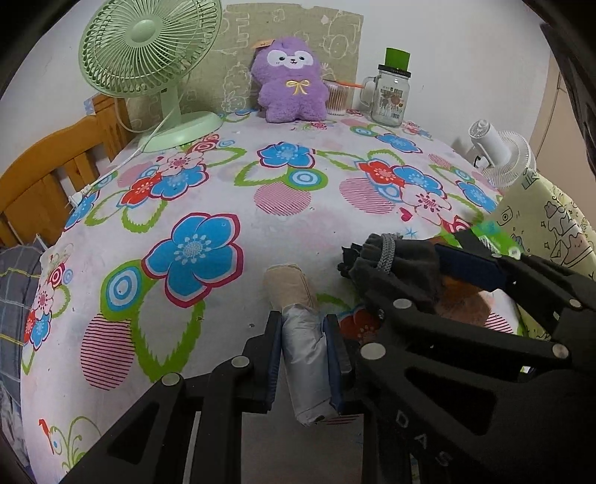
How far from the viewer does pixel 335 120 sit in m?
0.40

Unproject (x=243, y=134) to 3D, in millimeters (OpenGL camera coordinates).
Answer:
(-92, 205, -325)

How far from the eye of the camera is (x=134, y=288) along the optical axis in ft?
0.45

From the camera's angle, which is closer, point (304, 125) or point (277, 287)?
point (277, 287)

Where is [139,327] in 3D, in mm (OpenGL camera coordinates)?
(-107, -45, -120)

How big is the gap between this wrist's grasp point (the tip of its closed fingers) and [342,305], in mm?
30

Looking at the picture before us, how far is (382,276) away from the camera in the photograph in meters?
0.11

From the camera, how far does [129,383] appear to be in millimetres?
96

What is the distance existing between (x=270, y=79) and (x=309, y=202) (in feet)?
1.00

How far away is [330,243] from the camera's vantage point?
175 millimetres

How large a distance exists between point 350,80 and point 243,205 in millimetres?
491

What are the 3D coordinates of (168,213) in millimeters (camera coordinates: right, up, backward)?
(-127, 45, -192)

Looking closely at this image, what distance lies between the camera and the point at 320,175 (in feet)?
0.79

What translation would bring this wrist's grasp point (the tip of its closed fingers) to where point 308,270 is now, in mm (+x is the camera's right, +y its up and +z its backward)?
(5, 27, -27)

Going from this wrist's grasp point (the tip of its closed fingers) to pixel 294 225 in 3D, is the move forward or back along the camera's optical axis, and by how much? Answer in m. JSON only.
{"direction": "forward", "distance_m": 0.055}

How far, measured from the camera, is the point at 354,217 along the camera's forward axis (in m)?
0.20

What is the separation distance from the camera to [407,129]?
42.3 centimetres

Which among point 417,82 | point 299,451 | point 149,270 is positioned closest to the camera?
point 299,451

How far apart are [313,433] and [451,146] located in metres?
0.93

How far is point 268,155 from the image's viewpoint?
27.1 centimetres

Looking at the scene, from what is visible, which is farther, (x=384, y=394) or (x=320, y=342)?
(x=320, y=342)

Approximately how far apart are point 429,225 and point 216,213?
202 mm

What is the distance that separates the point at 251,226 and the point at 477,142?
29.54 inches

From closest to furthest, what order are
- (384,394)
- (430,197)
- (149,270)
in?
1. (384,394)
2. (149,270)
3. (430,197)

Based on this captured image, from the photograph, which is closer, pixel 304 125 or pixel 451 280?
pixel 451 280

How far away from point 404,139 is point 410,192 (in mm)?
215

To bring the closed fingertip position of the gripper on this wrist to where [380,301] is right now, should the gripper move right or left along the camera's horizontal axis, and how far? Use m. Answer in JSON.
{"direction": "right", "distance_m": 0.034}
